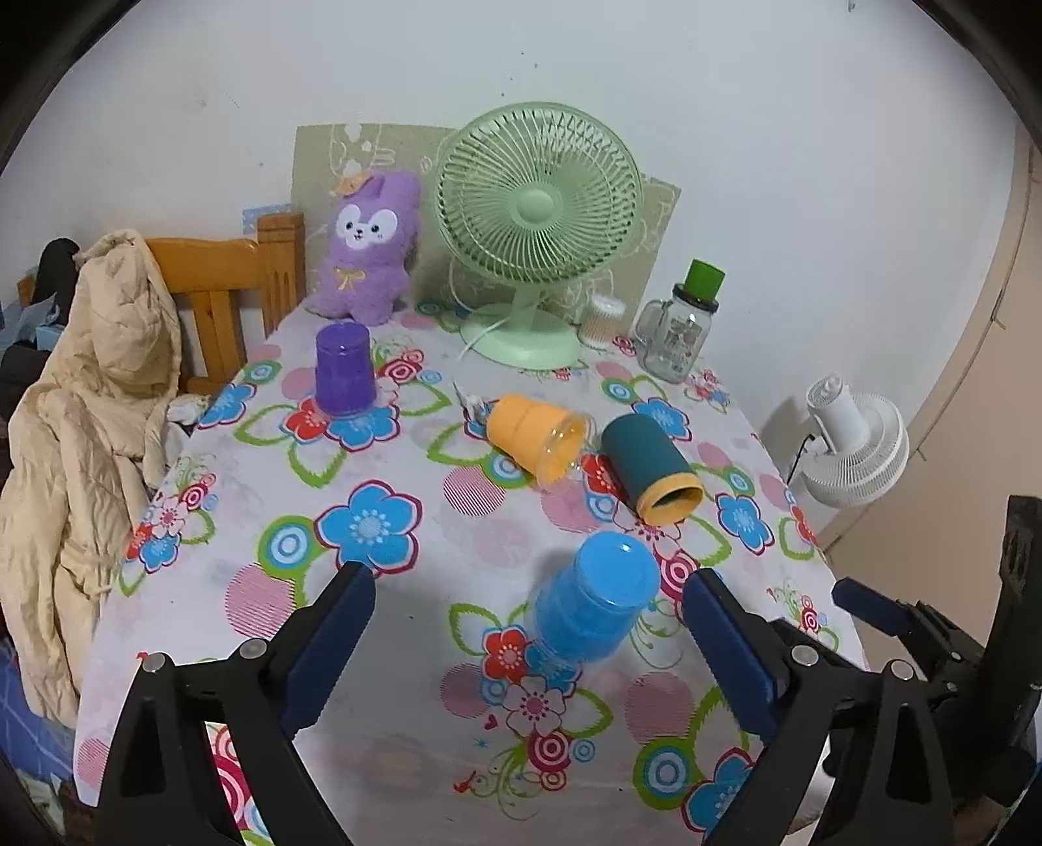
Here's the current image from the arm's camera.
(1) Which way should I push the dark green cup seen at <652, 469> to get it farther from the purple cup seen at <344, 371>: right or left, from the camera's view? Return JSON.
Solution: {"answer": "right"}
(2) If we want the purple cup seen at <344, 371> and the green fan less likely to touch, which way should the purple cup seen at <344, 371> be nudged sideways in the picture, left or right? Return JSON.
Solution: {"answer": "left"}
(3) At a constant speed, which of the blue cup seen at <590, 602> or the dark green cup seen at <652, 469> would the camera reach sooner if heading straight for it? Return JSON.
Solution: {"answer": "the blue cup"}
